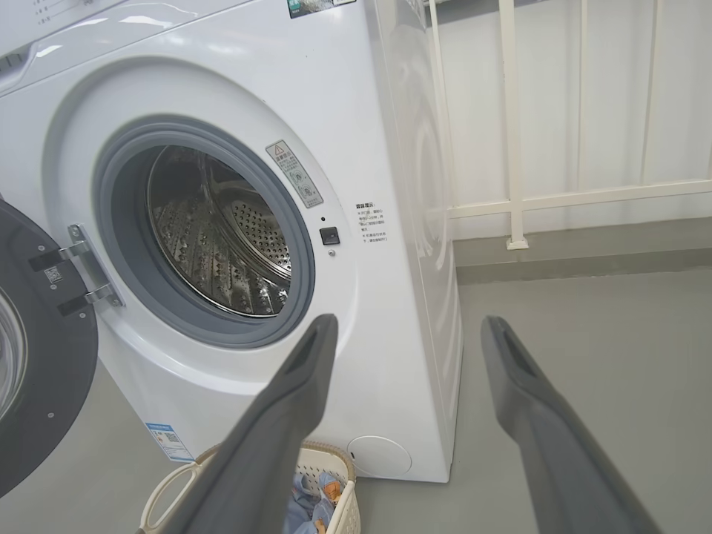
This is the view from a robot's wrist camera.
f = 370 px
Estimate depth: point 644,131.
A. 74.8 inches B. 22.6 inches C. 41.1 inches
C
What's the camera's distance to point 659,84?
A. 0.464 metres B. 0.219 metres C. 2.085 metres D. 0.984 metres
D
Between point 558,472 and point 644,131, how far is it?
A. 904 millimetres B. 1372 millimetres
B
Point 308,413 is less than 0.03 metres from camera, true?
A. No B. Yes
A
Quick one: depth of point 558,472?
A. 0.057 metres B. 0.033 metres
A
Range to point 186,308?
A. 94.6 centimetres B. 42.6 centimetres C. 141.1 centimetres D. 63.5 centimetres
D
